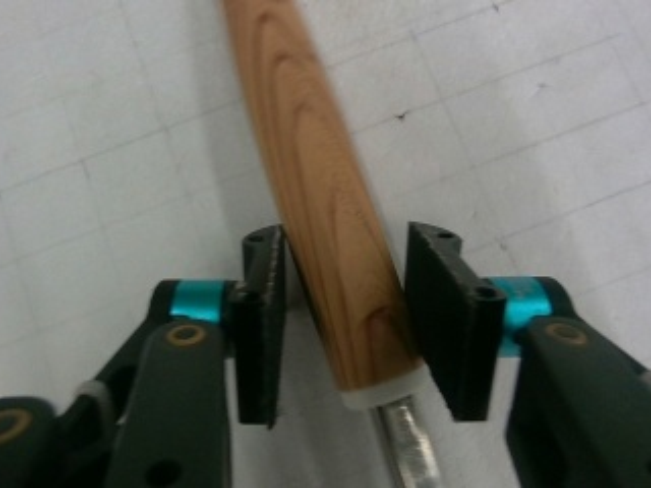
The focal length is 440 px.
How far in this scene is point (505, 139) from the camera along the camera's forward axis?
115 millimetres

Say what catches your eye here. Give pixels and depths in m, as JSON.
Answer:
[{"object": "metal shaft", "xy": [409, 444], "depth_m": 0.095}]

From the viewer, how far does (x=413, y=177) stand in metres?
0.11

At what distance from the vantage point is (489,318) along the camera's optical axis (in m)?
0.07

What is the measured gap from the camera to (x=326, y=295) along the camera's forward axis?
90 millimetres

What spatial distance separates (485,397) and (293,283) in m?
0.05

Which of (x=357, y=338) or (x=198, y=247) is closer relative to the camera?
(x=357, y=338)

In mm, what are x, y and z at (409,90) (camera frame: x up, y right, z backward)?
(40, 22, -116)

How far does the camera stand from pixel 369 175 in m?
0.11

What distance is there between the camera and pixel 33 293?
0.11 meters

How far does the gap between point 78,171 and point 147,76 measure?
0.103 ft

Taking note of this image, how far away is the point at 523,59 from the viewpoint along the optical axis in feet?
0.39

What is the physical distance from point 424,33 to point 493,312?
3.30 inches

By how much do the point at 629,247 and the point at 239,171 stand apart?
98mm

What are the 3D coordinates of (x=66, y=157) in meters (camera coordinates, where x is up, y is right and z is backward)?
(0.023, -0.069, -0.113)

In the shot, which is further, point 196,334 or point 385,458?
point 385,458

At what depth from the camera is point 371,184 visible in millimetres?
113

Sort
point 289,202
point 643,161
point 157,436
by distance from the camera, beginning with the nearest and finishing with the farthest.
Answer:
point 157,436 → point 289,202 → point 643,161
